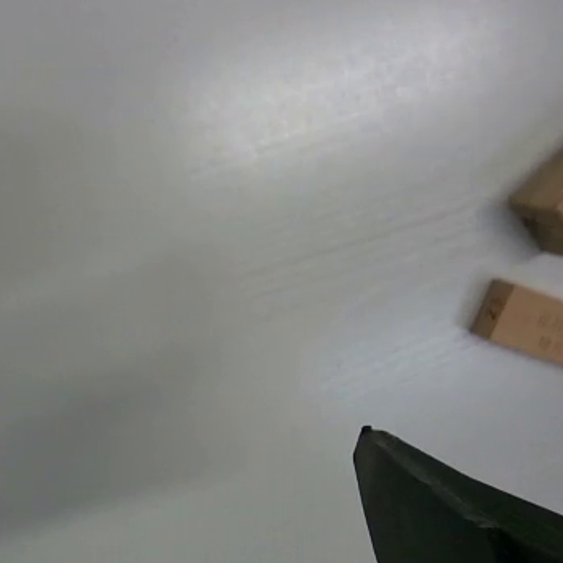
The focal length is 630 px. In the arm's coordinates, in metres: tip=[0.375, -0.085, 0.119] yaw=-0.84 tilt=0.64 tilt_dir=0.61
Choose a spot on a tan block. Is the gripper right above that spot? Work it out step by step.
Tan block: at (539, 325)
Where the gripper would land: (150, 351)
Offset right in the picture ≈ 0.156 m
Offset up in the picture ≈ 0.009 m
Picture right, in the arm's axes = (cos(yaw), sin(yaw)) = (cos(-0.84), sin(-0.84)) = (0.667, -0.745)
Picture up, in the arm's axes = (-sin(yaw), cos(yaw)) = (0.745, 0.667)
Move = offset right * picture right + offset up * picture up = 0.156 * (0.667, -0.745) + 0.009 * (0.745, 0.667) = (0.111, -0.110) m
Goal = tip + move = (0.375, -0.085) + (0.111, -0.110) = (0.486, -0.195) m
Distance to move = sqrt(0.111^2 + (-0.110)^2) = 0.156 m
Lined up (within 0.02 m)? 0.156 >= 0.02, so no
